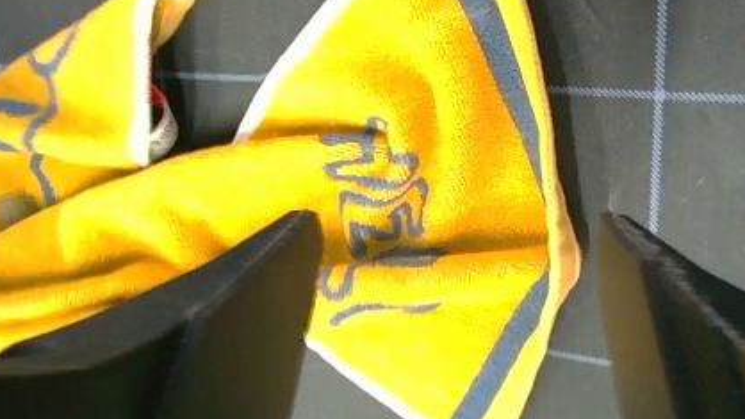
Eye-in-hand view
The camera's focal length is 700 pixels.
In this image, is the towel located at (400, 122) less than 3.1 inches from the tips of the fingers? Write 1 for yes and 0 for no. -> 0
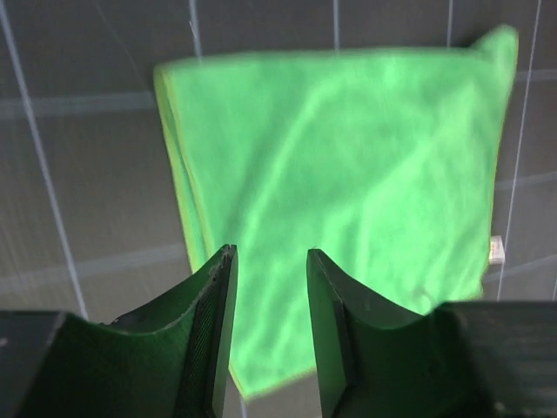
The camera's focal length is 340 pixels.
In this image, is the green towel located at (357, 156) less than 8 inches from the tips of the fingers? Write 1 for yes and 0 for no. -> 1
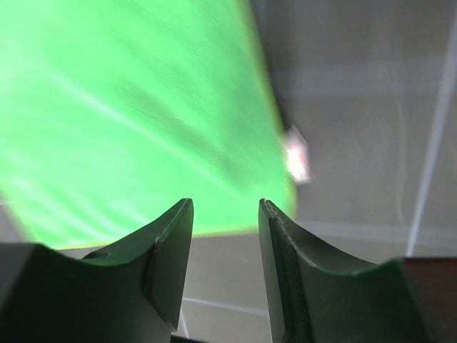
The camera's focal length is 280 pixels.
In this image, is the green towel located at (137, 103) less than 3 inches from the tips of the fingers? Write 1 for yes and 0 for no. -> 0
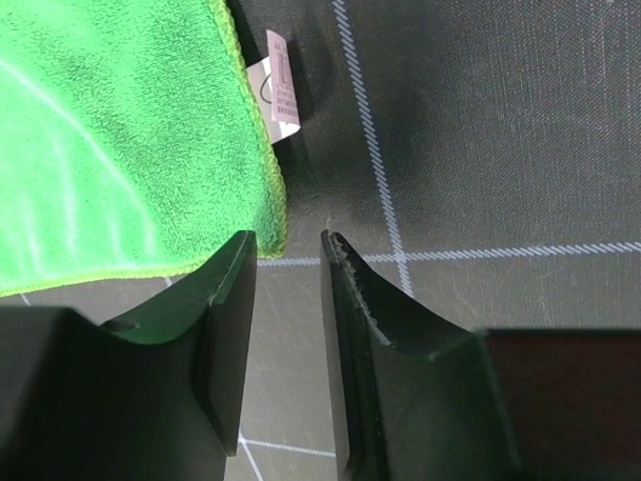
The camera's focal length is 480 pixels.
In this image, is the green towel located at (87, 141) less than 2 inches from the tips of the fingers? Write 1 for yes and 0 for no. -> 0
